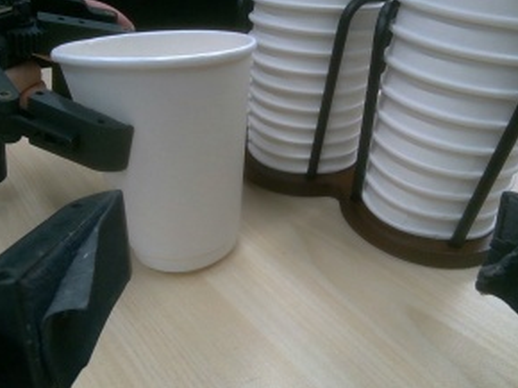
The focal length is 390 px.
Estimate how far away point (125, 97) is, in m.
0.15
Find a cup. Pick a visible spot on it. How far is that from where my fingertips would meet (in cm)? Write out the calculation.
Where the fingertips would meet: at (301, 199), depth ≈ 11.2 cm
Cup: at (165, 79), depth ≈ 14.9 cm
Forward = object depth - fingertip depth = 14.9 - 11.2 = 3.7 cm
Right of the fingertips ≈ -4.9 cm
Down from the fingertips ≈ -4.4 cm
Total distance = sqrt(forward^2 + right^2 + down^2) = sqrt(3.7^2 + (-4.9)^2 + (-4.4)^2) = 7.6 cm
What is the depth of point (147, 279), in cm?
19.7
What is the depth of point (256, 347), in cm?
16.7
